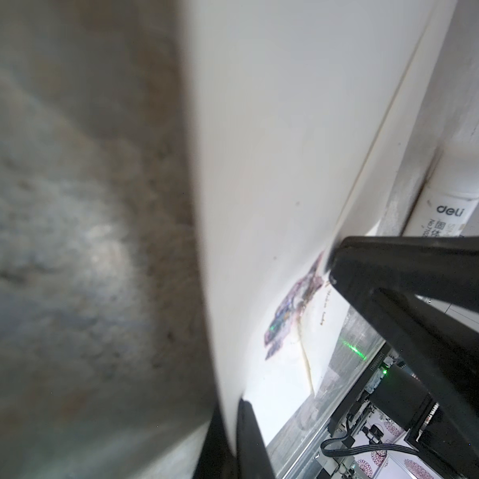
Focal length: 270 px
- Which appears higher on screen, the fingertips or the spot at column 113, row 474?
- The fingertips
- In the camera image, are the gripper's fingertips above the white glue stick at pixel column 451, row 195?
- No
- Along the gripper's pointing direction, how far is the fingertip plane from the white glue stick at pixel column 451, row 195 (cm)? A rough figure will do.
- Approximately 8 cm
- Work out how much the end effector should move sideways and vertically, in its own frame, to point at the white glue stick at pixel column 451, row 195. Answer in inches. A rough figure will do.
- 5 in to the right, 2 in up
